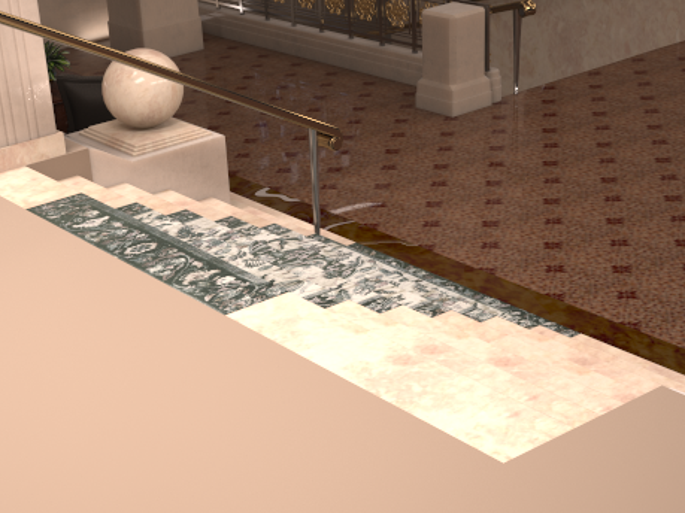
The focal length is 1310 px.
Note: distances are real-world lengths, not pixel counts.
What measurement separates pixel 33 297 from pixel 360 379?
5.42ft

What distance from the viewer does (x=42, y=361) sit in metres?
5.04

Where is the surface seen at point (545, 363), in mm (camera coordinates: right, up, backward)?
(860, -459, -5687)

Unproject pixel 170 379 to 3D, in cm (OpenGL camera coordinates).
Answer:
(-64, -46, -485)

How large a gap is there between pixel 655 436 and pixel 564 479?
41cm

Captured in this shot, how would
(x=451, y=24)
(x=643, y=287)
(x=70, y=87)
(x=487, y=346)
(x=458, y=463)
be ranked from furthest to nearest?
(x=451, y=24), (x=70, y=87), (x=643, y=287), (x=487, y=346), (x=458, y=463)

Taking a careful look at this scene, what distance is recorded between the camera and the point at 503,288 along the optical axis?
25.7 ft

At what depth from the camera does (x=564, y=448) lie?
429 cm

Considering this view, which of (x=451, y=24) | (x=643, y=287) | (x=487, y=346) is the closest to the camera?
(x=487, y=346)

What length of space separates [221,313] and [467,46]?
19.9 ft

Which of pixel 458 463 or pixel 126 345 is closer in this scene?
pixel 458 463

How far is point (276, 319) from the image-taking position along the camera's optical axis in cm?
530

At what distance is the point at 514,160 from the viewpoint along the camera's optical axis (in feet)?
32.6

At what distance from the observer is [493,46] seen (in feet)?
56.1

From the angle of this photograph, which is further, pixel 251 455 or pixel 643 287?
pixel 643 287

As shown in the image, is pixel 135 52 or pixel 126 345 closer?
pixel 126 345

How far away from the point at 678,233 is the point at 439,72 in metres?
3.17

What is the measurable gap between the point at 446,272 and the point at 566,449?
12.6 ft

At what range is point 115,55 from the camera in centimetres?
680

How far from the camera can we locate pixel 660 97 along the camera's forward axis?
11.2 metres

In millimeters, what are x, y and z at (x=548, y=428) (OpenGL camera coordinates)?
(681, -575, -4411)

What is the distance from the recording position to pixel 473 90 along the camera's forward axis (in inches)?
437

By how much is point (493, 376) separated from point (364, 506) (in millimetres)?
1201
